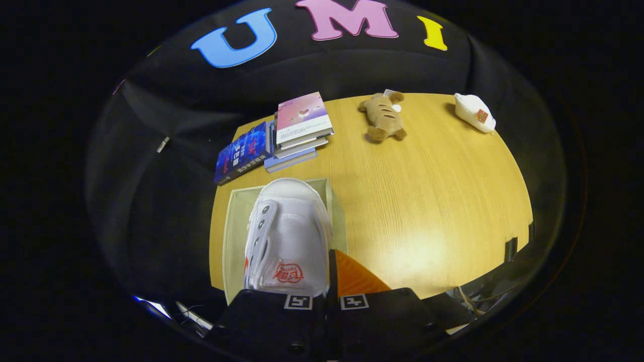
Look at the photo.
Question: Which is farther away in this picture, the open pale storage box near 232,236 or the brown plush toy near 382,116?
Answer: the brown plush toy

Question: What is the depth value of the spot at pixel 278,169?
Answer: approx. 49.4 centimeters

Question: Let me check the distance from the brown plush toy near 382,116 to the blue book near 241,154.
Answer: approx. 46.2 centimeters

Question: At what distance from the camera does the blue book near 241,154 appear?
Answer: approx. 49.0 centimeters

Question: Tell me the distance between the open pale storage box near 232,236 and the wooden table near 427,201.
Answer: approx. 43.8 centimeters

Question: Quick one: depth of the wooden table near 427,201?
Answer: approx. 34.9 centimeters

